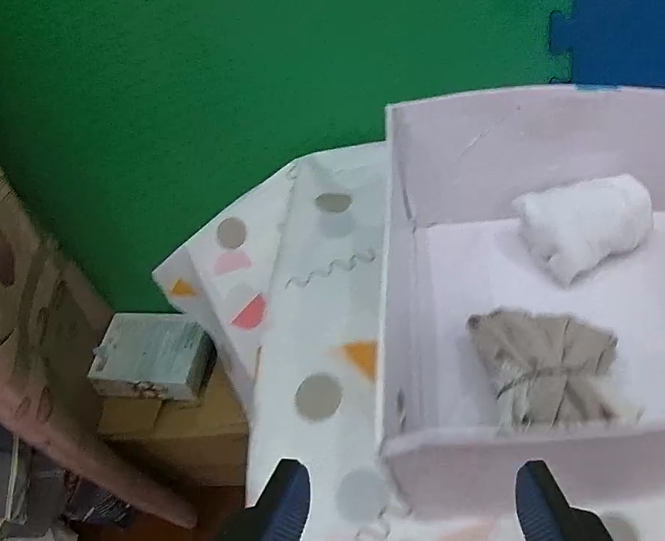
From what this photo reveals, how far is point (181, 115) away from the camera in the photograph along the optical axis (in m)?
0.46

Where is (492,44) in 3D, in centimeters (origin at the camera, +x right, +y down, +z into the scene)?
(14.2, -22.4, 38.4)

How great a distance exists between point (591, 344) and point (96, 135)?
53.7 centimetres

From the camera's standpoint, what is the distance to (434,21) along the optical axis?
0.38 meters

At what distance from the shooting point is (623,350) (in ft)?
0.78

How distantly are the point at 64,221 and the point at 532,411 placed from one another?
61.5 cm

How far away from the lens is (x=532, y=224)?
27.6 centimetres

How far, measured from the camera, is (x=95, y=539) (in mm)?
718

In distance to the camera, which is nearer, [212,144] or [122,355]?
[212,144]

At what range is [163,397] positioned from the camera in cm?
59.9

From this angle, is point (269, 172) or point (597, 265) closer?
point (597, 265)

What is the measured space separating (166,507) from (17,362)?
365 mm

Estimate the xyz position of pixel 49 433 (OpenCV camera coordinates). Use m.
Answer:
(-0.308, 0.153, 0.393)

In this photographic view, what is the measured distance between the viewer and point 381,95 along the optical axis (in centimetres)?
43.8

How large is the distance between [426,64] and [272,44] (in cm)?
15.0

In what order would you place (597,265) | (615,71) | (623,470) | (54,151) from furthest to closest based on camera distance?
1. (54,151)
2. (615,71)
3. (597,265)
4. (623,470)

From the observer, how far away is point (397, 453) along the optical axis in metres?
0.13
